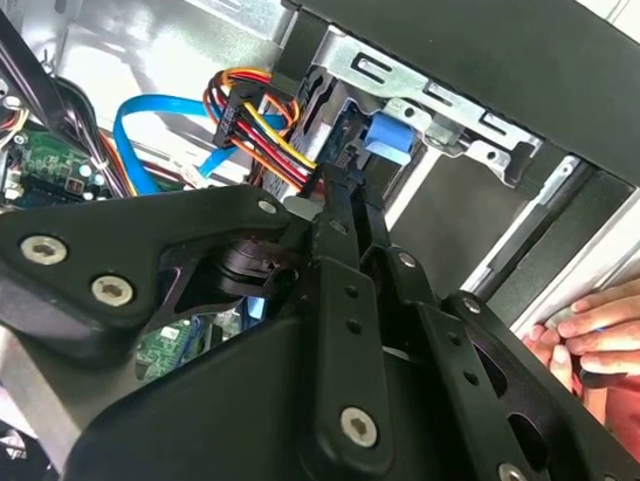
* **the spot at pixel (128,339) depth from viewpoint:** 6.8cm
* **the spot at pixel (8,455) camera range:** 34.3cm
* **the spot at pixel (476,235) depth from viewpoint:** 21.6cm
